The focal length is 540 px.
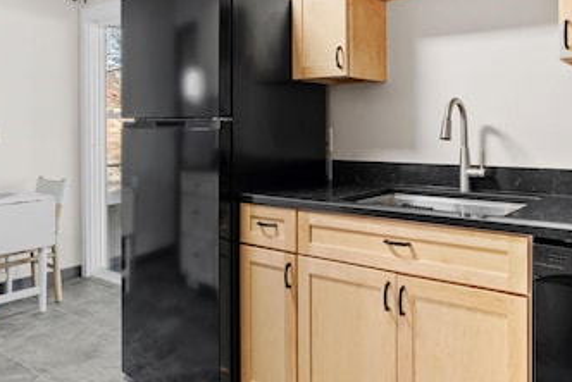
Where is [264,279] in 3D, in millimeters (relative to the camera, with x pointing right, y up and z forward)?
(-73, -343, 2240)

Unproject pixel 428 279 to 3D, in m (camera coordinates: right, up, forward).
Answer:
(0.46, -0.28, 1.73)

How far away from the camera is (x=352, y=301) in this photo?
196cm

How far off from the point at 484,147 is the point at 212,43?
119 centimetres

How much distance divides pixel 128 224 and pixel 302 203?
3.20 feet

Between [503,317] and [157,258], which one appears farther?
[157,258]

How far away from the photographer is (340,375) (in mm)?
2026

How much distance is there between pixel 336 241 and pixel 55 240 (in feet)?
8.41

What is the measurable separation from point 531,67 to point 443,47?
1.35 feet

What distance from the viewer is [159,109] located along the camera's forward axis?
242 centimetres

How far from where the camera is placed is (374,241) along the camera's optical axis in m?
1.86

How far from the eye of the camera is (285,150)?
244cm

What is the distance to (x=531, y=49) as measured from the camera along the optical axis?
6.61 ft

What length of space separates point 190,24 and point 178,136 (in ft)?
1.51

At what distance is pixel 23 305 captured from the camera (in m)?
4.03

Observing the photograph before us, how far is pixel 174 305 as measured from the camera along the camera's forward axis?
8.08 ft

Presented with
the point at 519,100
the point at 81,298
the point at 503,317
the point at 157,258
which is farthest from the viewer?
the point at 81,298

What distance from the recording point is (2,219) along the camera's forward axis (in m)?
3.60

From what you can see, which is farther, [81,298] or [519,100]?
[81,298]

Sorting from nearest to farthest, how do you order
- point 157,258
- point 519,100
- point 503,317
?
point 503,317
point 519,100
point 157,258

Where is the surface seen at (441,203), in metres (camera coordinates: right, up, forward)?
(0.66, -0.05, 2.26)

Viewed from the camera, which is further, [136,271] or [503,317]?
[136,271]

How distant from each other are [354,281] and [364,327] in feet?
0.53
